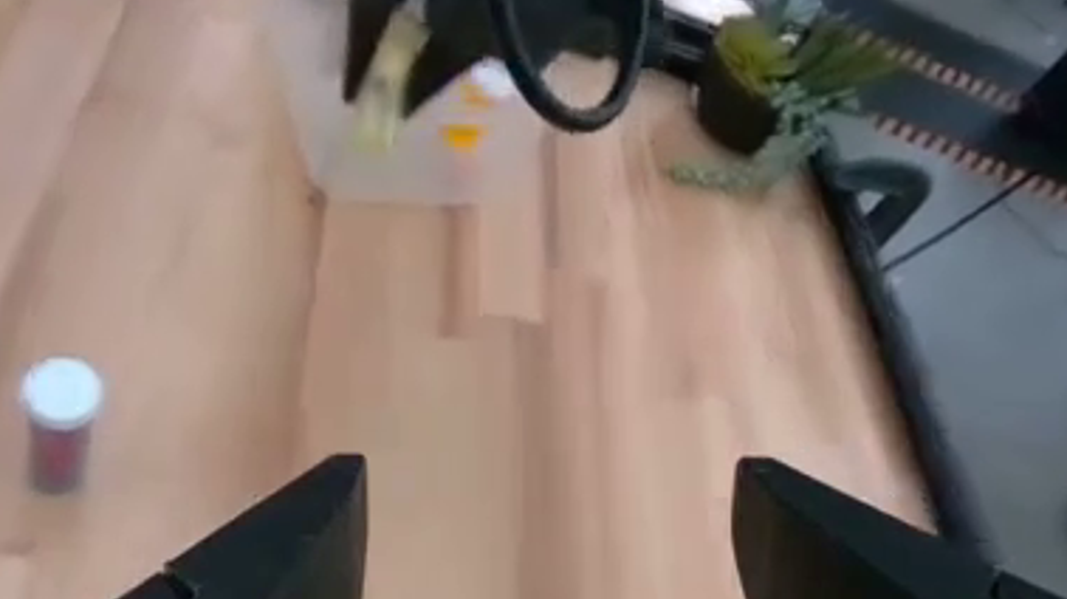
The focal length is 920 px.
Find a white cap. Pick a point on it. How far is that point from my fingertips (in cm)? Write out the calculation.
Where the fingertips would meet: pixel (564, 490), depth ≈ 10.9 cm
White cap: pixel (66, 388), depth ≈ 32.6 cm
Ahead = object depth - fingertip depth = 32.6 - 10.9 = 21.7 cm
Right of the fingertips ≈ -15.7 cm
Down from the fingertips ≈ 0.1 cm
Distance = √(ahead² + right² + down²) = √(21.7² + (-15.7)² + 0.1²) = 26.8 cm
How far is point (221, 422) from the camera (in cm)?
41.1
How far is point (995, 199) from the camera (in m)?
2.784
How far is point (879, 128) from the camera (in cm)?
274.9
